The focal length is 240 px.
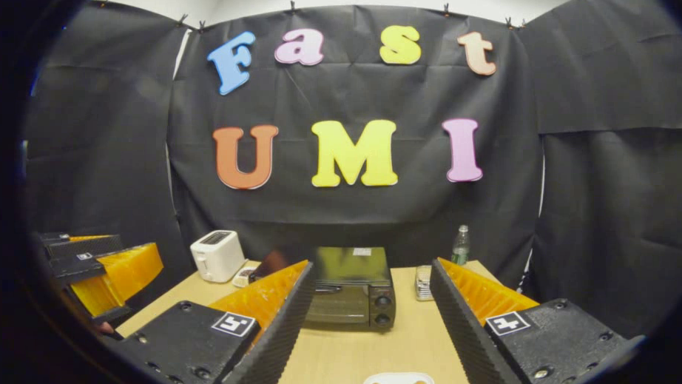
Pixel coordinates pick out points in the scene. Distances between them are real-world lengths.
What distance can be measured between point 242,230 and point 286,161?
1.332 ft

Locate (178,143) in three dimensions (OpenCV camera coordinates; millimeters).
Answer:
(-726, -218, 839)

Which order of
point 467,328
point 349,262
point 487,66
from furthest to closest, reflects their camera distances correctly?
point 487,66 → point 349,262 → point 467,328

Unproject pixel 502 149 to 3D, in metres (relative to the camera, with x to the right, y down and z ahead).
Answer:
(0.746, -0.211, 0.897)

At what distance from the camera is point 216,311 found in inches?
3.06

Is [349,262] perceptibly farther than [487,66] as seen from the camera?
No

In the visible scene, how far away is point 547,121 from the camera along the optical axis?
0.765 metres

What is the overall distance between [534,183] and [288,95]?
1260 mm

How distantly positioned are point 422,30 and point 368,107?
572 millimetres

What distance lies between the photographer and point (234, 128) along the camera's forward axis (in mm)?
937

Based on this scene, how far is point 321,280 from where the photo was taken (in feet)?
1.663

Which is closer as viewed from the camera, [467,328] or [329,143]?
[467,328]

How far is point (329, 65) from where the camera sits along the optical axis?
902 millimetres

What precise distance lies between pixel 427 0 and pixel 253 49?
1.006 meters

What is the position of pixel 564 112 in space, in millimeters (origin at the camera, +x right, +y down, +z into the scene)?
(979, -381, 626)

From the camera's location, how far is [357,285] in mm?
482

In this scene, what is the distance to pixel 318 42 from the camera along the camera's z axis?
878 millimetres

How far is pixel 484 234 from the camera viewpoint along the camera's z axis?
94.9 cm

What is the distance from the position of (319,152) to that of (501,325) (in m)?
0.955

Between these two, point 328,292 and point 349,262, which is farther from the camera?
point 349,262

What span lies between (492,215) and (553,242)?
1.253 ft

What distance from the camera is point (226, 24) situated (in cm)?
80.3

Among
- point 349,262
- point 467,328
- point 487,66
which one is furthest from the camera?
point 487,66
